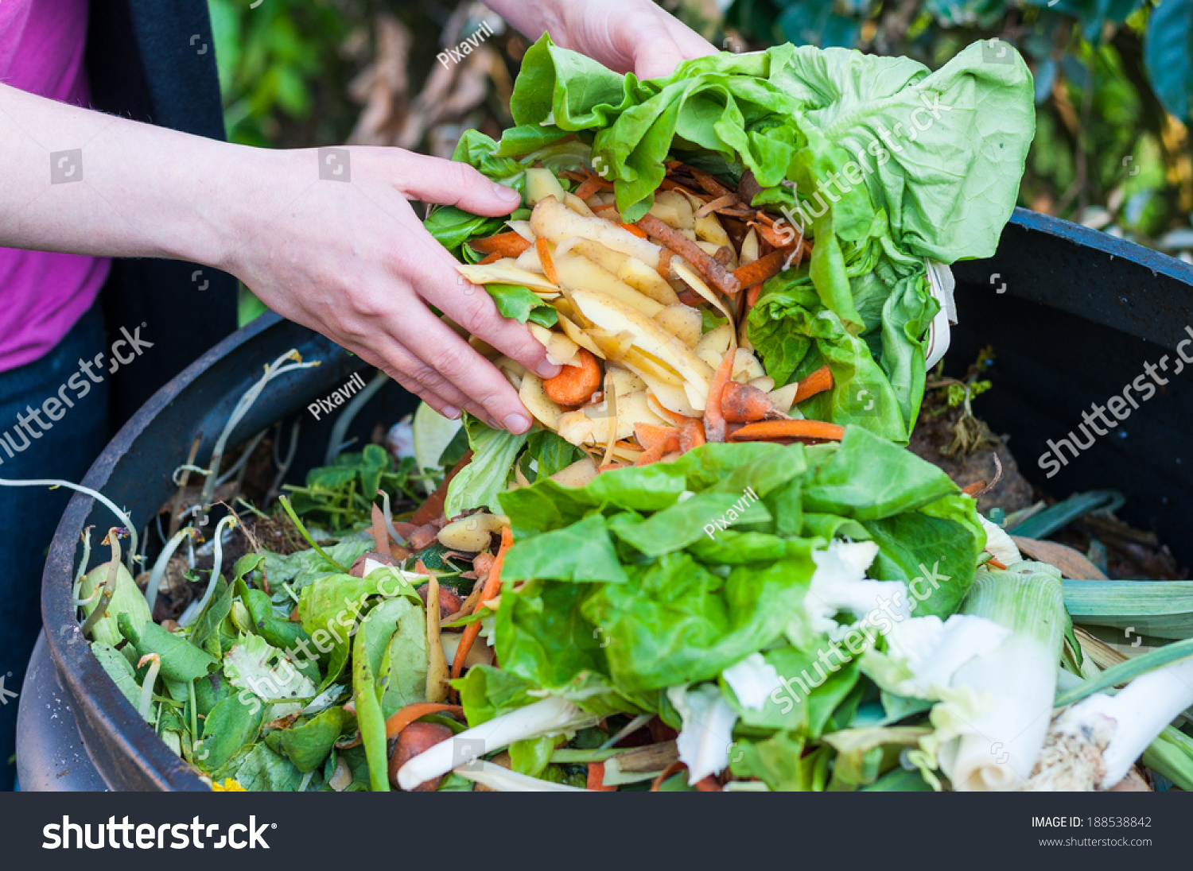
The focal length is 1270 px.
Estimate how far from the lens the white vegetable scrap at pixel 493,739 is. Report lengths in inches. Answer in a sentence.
The scene depth at the white vegetable scrap at pixel 493,739 is 21.3 inches.

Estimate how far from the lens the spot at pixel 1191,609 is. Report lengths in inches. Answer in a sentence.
The scene depth at the spot at pixel 1191,609 is 23.5 inches.

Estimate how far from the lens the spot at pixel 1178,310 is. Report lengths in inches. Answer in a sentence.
The scene depth at the spot at pixel 1178,310 is 25.6 inches.

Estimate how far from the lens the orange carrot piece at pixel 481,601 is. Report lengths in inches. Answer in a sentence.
The scene depth at the orange carrot piece at pixel 481,601 is 23.0 inches.

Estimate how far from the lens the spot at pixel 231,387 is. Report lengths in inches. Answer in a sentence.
The scene depth at the spot at pixel 231,387 is 29.3 inches.

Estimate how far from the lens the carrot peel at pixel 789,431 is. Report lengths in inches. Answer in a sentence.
The scene depth at the carrot peel at pixel 789,431 is 22.4 inches.

